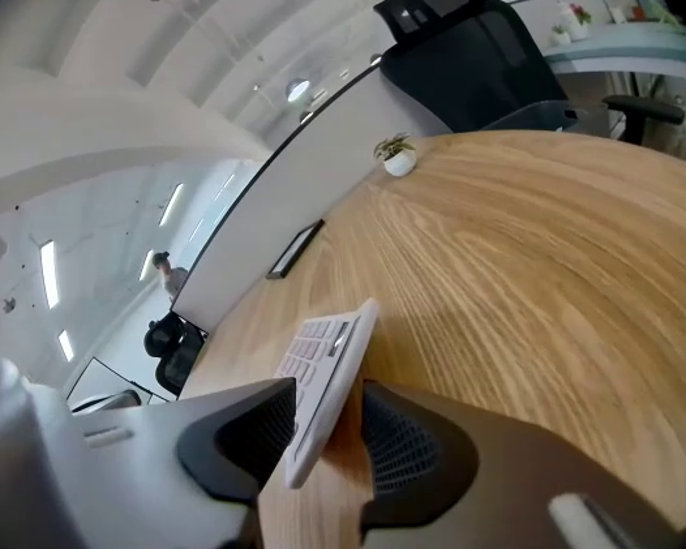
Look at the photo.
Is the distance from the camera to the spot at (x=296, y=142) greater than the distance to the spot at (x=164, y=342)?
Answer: No
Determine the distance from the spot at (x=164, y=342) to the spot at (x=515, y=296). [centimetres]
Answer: 127.2
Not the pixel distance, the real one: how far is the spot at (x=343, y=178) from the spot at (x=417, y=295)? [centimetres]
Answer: 56.4
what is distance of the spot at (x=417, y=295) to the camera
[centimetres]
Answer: 16.3
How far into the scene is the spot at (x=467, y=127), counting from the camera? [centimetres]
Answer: 45.2
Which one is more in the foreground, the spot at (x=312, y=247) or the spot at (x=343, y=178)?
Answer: spot at (x=312, y=247)
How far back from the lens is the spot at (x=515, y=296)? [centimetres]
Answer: 10.3
